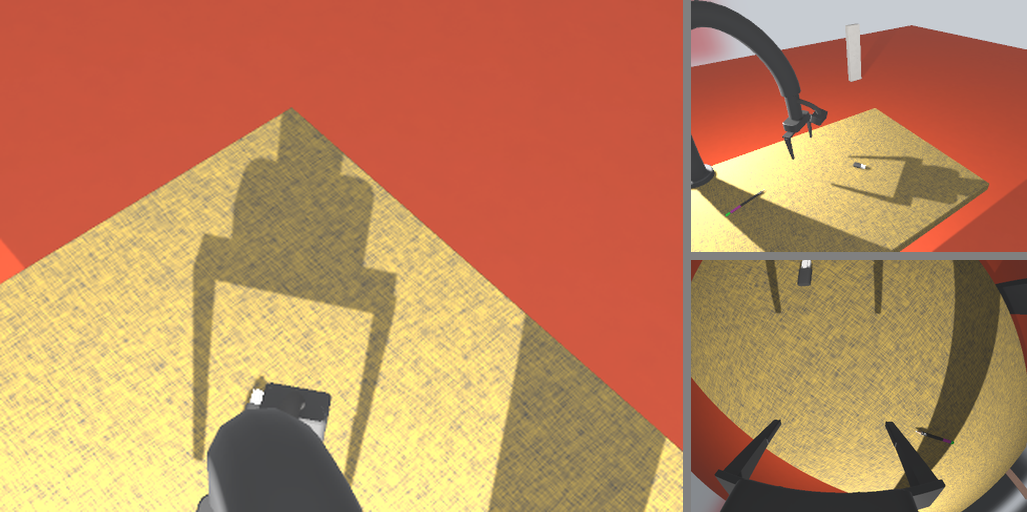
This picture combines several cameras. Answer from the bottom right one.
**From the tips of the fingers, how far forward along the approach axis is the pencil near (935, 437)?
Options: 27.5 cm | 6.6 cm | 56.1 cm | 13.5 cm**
6.6 cm

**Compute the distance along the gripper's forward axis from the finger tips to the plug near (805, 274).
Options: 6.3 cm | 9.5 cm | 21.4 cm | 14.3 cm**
6.3 cm

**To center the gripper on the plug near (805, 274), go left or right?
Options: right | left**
left

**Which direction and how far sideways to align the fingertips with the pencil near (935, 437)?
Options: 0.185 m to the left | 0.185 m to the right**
0.185 m to the right

